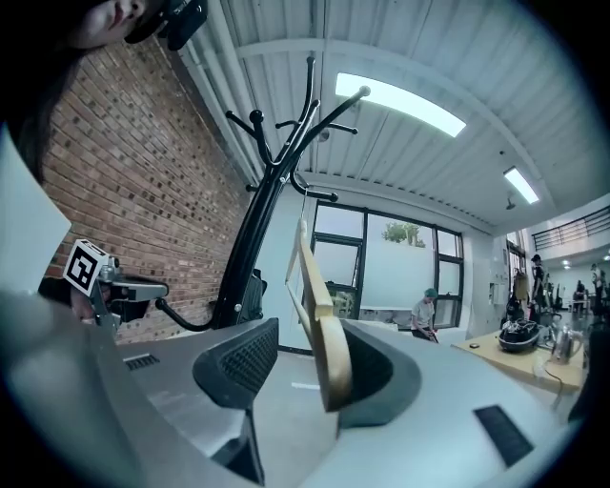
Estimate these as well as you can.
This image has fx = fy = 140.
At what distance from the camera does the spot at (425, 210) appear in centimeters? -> 228 centimeters
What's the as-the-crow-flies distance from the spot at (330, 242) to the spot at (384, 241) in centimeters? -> 102 centimeters
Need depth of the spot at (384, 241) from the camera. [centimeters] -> 247 centimeters
